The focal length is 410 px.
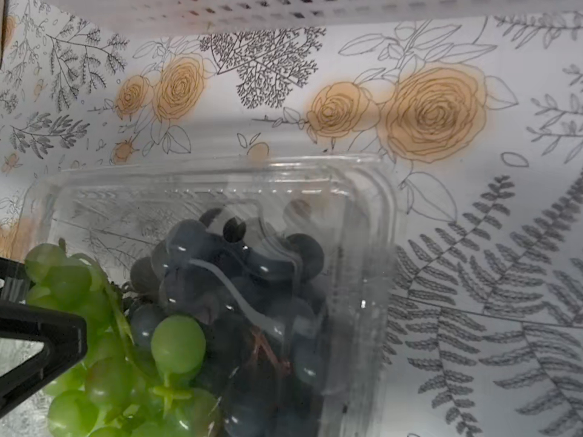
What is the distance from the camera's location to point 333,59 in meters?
0.218

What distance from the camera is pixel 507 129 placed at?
7.11 inches

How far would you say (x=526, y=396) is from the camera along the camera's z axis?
0.154 m

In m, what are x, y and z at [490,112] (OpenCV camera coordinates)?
(0.073, -0.037, 0.185)

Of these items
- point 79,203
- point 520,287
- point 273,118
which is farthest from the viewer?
point 79,203

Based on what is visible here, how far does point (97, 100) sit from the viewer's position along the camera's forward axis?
11.14 inches

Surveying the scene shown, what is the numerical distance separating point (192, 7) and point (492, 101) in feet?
0.460

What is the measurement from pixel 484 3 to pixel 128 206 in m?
0.195

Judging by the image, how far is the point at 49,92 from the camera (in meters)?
0.312

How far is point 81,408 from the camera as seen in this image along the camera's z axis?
15.0cm

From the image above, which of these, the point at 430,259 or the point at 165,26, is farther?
the point at 165,26

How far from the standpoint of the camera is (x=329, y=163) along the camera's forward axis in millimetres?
203

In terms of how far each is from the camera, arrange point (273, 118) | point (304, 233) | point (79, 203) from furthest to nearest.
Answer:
point (79, 203)
point (273, 118)
point (304, 233)

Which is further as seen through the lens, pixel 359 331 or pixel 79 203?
pixel 79 203

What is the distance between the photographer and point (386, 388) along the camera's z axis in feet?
0.553

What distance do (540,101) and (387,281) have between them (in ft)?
0.265

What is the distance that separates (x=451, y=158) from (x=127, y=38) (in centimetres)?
23.0

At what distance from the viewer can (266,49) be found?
237mm

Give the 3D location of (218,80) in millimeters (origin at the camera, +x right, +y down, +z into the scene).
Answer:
(-44, -75, 243)

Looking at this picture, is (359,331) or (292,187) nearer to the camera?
(359,331)

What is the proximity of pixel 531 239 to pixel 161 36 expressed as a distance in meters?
0.221

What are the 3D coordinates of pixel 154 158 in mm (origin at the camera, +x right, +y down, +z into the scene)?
(-86, -35, 247)

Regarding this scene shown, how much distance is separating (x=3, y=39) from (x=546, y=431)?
48.2 cm
